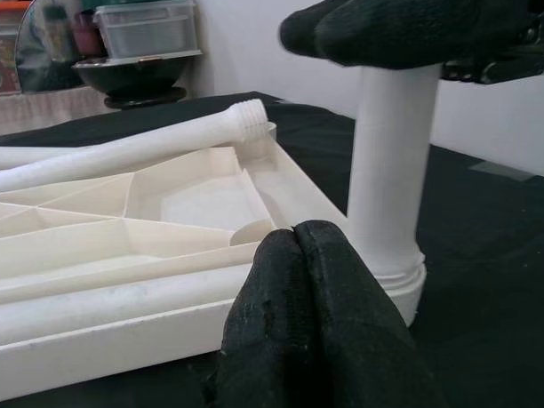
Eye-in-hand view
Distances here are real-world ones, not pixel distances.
Question: Say how far the spot at (37, 60) is from the spot at (487, 321).
Answer: About 137.4cm.

Question: What's the camera depth reading for the spot at (37, 60)?
Answer: About 112.6cm from the camera.

Question: How long would a straight line from the spot at (129, 153) to the spot at (137, 29) be?
Answer: Just about 76.0cm.

Question: Relative to the camera, is the spot at (487, 321) farther off than the spot at (129, 153)?
Answer: no

